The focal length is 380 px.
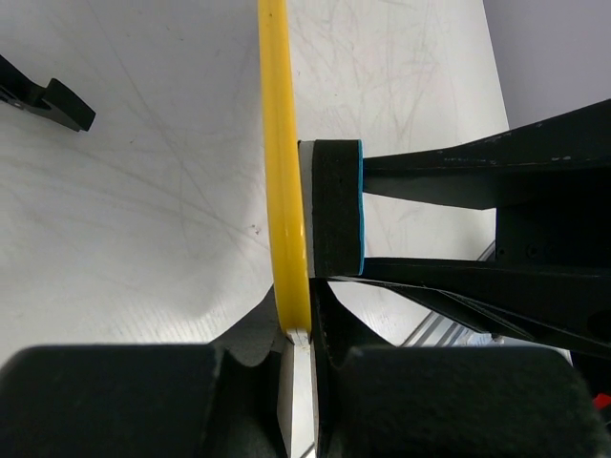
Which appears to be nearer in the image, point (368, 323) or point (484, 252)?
point (368, 323)

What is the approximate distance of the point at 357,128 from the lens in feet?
1.35

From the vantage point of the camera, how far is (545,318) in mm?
96

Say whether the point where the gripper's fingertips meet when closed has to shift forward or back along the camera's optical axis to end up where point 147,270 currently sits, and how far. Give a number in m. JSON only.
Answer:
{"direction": "forward", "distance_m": 0.106}

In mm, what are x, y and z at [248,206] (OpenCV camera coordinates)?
(-49, -24, 312)

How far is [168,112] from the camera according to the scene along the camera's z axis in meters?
0.27

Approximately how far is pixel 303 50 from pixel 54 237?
0.894 feet

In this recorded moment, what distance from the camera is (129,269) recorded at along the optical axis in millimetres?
247

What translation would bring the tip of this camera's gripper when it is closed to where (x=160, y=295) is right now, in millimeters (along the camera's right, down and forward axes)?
(-101, 25, 111)

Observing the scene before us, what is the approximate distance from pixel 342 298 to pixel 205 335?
151 mm

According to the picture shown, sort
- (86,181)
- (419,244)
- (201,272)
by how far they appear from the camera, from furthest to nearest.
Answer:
(419,244)
(201,272)
(86,181)

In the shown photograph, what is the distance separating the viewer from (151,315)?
0.838 feet

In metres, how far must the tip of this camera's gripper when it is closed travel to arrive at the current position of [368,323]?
0.28

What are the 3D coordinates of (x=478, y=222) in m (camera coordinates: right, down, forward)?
(0.280, -0.020, 0.612)

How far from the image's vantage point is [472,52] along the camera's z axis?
633mm

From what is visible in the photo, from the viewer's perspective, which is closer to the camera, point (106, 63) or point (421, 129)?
point (106, 63)

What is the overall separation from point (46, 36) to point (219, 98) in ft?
0.38

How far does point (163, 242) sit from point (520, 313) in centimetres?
22.8

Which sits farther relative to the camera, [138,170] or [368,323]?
[368,323]

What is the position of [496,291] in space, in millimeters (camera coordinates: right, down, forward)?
(51, 15, 101)

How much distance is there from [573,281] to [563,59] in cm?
78.3

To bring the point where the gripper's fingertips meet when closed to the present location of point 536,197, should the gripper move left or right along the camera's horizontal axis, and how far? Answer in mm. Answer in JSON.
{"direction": "right", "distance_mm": 76}

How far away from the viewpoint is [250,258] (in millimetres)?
311

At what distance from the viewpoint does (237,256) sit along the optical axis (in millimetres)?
303

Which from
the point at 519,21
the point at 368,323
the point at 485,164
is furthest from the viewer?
the point at 519,21

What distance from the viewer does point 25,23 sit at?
0.21 m

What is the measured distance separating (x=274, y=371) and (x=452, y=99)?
60.9 cm
